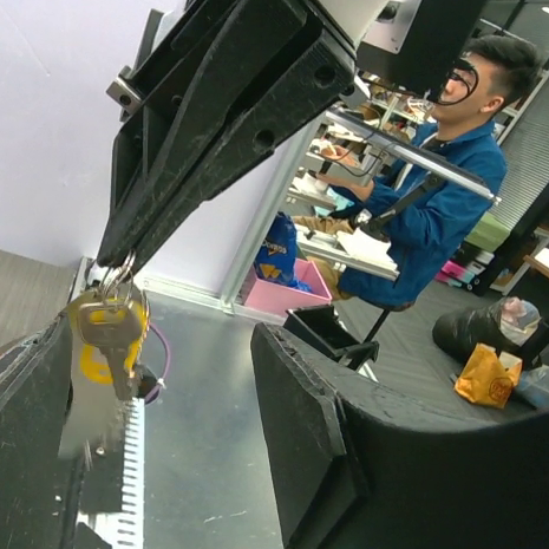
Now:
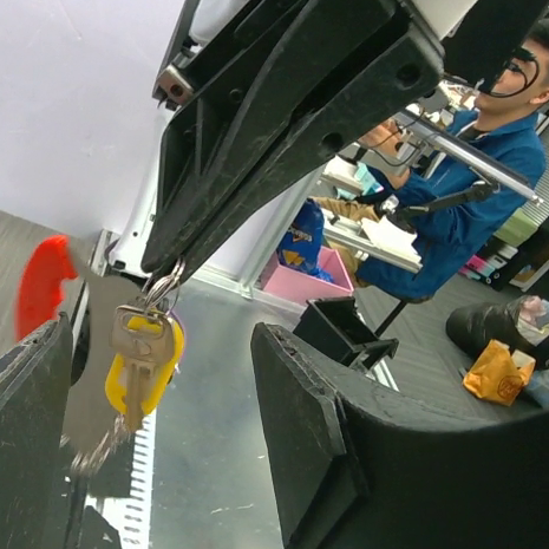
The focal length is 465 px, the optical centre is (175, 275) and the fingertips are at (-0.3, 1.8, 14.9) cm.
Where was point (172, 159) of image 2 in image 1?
[124, 163]
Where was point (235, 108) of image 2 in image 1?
[175, 112]
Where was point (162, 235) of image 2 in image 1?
[114, 231]
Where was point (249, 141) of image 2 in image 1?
[188, 140]
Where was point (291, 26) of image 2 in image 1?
[217, 36]
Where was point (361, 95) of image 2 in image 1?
[286, 94]
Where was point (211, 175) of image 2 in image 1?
[156, 173]
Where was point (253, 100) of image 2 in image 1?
[189, 103]
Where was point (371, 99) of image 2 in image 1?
[295, 98]
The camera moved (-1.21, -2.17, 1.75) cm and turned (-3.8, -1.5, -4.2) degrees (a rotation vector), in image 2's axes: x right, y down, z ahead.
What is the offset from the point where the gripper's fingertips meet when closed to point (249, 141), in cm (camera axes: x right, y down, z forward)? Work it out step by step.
Match in image 1: (188, 140)
Lens distortion: small
With the camera's turn undone = (188, 140) rotated by (3.8, 1.5, 4.2) degrees = (212, 107)
Shift in x = 212 - 249 = -37 px
Pixels from centre = 212 - 175 = 37 px
Depth = (focal length * move right - pixels from centre * move ahead) / shift = (465 * (-1.21) - 37 * 1.75) / (-37) = (-562.65 - 64.75) / (-37) = -627.4 / (-37) = 17.0 cm
Right of the camera = (x - centre x) * depth / focal length = (249 - 175) * 17.0 / 465 = 2.7 cm
Down from the camera = (y - centre y) * depth / focal length = (141 - 275) * 17.0 / 465 = -4.9 cm
From the fingertips = (right, down, depth) - fingertips = (2.7, -4.9, 17.0) - (-0.3, 1.8, 14.9) = (3.0, -6.7, 2.1) cm
Between the fingers? no
